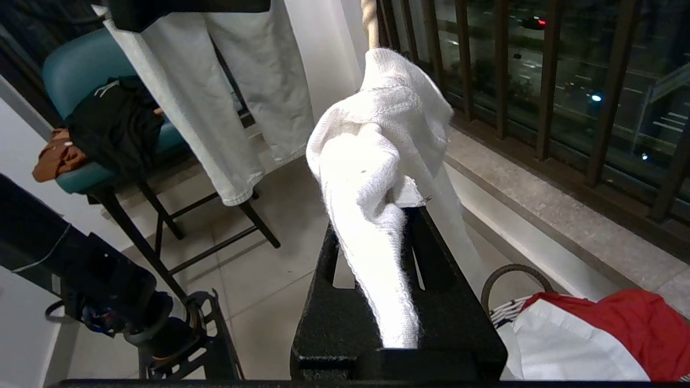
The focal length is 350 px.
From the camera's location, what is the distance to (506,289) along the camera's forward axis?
927mm

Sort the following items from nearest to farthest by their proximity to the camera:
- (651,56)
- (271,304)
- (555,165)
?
(651,56), (555,165), (271,304)

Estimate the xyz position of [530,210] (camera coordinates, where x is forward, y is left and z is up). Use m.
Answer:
(0.795, -0.420, -0.037)

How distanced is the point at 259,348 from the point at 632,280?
90.5 centimetres

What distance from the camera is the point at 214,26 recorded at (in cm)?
64.3

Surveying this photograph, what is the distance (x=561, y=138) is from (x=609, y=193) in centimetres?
15.5

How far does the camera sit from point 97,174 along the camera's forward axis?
0.725 meters

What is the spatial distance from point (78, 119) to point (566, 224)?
1.061m

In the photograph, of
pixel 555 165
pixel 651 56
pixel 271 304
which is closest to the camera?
pixel 651 56

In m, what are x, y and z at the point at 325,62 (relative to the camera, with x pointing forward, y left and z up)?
(1.223, 0.076, 0.465)

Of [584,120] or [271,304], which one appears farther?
[271,304]

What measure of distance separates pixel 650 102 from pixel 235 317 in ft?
3.774

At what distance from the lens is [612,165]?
0.687 metres

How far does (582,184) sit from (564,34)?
12.22 inches

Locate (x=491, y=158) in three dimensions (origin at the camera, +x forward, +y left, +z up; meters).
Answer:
(0.948, -0.394, 0.097)

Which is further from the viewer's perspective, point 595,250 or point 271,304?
point 271,304

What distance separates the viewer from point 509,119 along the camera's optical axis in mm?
894

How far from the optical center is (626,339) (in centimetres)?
47.2

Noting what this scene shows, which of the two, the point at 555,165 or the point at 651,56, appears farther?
the point at 555,165

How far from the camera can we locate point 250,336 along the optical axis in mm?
1037

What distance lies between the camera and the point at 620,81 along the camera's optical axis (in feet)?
1.895

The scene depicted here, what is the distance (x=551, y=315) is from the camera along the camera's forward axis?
53.1 cm

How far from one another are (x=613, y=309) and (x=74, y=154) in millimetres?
995
